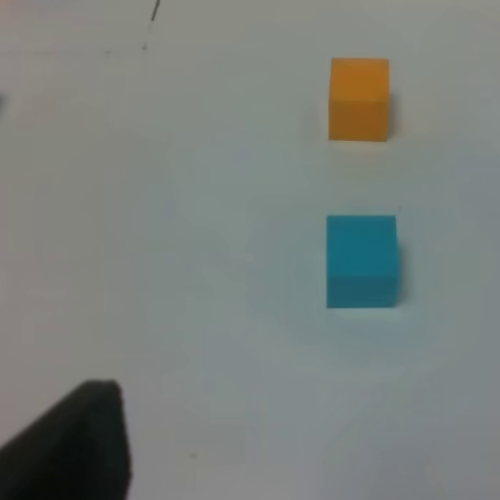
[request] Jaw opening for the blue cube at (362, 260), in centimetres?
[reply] Maybe 4.0 centimetres.
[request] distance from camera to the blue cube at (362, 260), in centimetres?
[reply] Roughly 36.7 centimetres from the viewpoint.
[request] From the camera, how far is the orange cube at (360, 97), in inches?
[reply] Its depth is about 17.4 inches.
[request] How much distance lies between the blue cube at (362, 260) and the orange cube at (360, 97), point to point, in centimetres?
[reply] Estimated: 12.9 centimetres.
